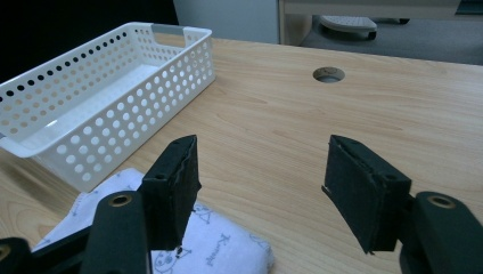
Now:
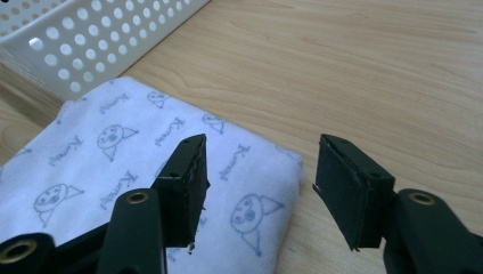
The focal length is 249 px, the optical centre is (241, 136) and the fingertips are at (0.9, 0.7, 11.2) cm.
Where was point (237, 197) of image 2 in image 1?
out of view
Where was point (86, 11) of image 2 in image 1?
[101, 120]
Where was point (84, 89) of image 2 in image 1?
[94, 179]
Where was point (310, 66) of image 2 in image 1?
[279, 157]
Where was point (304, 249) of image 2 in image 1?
out of view
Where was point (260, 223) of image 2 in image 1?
out of view
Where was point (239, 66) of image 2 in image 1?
[223, 156]
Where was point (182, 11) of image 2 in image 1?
[177, 106]
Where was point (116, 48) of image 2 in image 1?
[122, 142]
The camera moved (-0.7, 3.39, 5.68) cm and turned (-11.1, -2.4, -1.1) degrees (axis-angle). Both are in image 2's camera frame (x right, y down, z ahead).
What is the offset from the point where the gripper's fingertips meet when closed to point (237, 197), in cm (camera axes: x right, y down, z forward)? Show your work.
In image 1: out of view, so can't triangulate
Depth ≈ 13.6 cm
Right of the camera = (x - centre x) × depth / focal length = (237 - 241) × 13.6 / 249 = -0.2 cm
Down from the camera = (y - centre y) × depth / focal length = (197 - 136) × 13.6 / 249 = 3.3 cm
Offset = (right, down, depth) - fingertips = (-0.2, 3.3, 13.6) - (0.9, 0.7, 11.2) = (-1.1, 2.6, 2.4) cm
Between the fingers? no
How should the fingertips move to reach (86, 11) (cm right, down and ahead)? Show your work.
In image 1: (101, 120)
Lens distortion: small
Without the rotation = (101, 120) rotated by (11.1, 2.4, 1.1) degrees = (111, 69)
Disparity in y = 69 - 11 = 58 px
Pixels from centre = 69 - 136 = -67 px
Depth = (focal length × move down - pixels from centre × move ahead) / disparity = (249 × 3.39 - (-67) × 5.68) / 58 = (844.11 - (-380.56)) / 58 = 1224.67 / 58 = 21.1 cm
Right of the camera ≈ -13.4 cm
Down from the camera ≈ -10.7 cm
Offset = (right, down, depth) - fingertips = (-13.4, -10.7, 21.1) - (0.9, 0.7, 11.2) = (-14.3, -11.4, 9.9) cm
Between the fingers? no
